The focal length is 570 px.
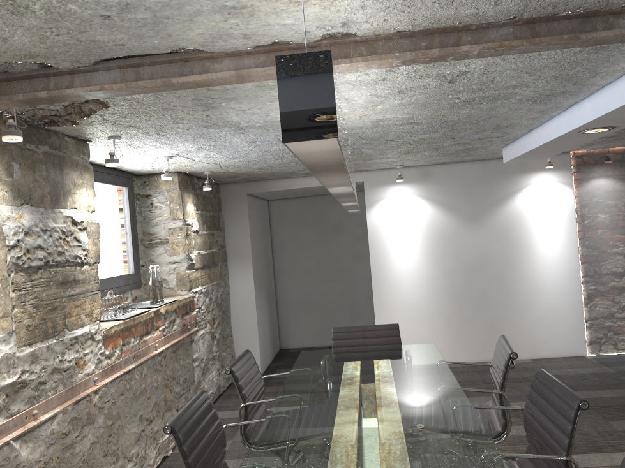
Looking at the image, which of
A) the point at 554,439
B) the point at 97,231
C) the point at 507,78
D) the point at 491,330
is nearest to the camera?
the point at 554,439

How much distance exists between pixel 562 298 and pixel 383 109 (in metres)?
3.90

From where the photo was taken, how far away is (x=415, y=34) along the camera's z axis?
1.87 metres

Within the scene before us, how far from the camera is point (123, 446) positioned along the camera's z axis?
340cm

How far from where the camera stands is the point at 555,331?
5946 mm

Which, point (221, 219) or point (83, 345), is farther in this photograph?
point (221, 219)

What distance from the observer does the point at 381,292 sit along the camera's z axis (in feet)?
20.1

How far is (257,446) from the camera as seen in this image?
219 centimetres

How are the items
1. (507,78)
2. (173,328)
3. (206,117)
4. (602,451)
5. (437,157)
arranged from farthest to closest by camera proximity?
(437,157) → (173,328) → (602,451) → (206,117) → (507,78)

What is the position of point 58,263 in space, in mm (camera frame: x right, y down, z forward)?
(-1273, 146, 2848)

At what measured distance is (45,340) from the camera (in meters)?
2.69

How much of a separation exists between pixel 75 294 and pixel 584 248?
16.0 feet

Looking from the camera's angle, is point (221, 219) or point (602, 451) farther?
point (221, 219)

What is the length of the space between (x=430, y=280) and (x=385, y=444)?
4.10 metres

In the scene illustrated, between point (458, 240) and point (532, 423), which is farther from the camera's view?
point (458, 240)

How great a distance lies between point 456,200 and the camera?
6.03 m

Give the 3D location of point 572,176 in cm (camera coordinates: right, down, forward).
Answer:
(272, -60, 590)

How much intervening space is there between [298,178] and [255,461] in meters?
4.39

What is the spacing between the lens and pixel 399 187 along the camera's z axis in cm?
609

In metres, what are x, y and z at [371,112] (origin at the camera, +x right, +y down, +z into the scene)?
(0.32, -0.67, 3.10)

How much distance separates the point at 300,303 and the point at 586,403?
568 cm

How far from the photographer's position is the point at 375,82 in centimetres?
248

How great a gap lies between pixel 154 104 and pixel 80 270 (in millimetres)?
1080
